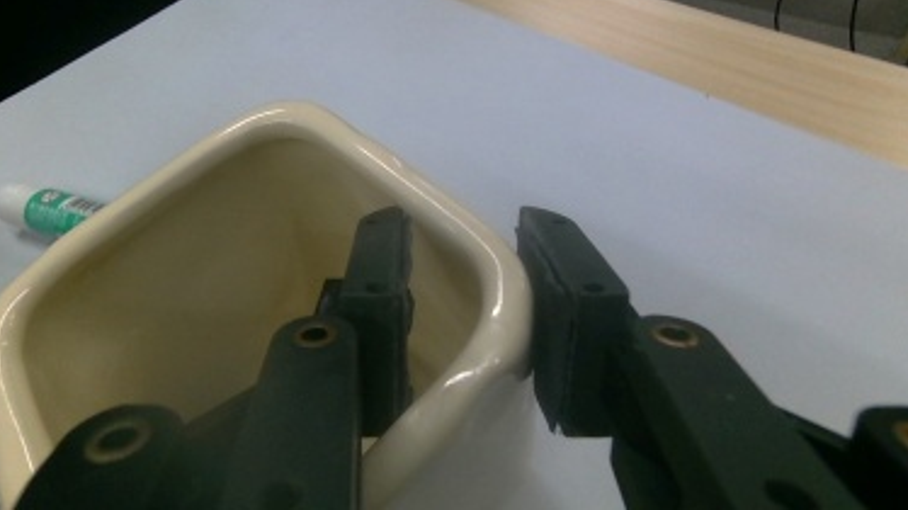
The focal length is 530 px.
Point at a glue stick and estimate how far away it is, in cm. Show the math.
Position in the image: (44, 212)
Opposite edges: (40, 231), (52, 189)
Size in pixels = √((52 - 40)² + (231 - 189)²) = 44 px
Real size ≈ 2.3 cm
Depth = focal length · real size / size in pixels = 530 · 2.3 / 44 = 27.7 cm
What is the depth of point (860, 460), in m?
0.057
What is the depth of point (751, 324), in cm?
19.9
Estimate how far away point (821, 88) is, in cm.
29.3
